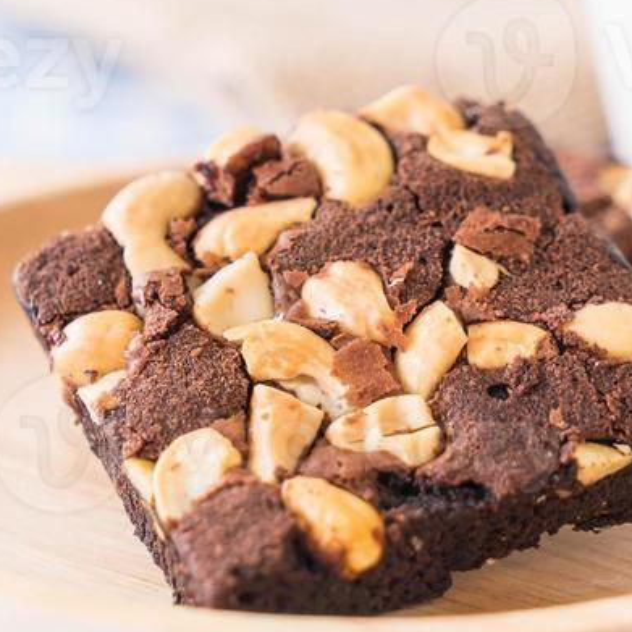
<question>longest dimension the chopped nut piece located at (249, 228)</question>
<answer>18 mm</answer>
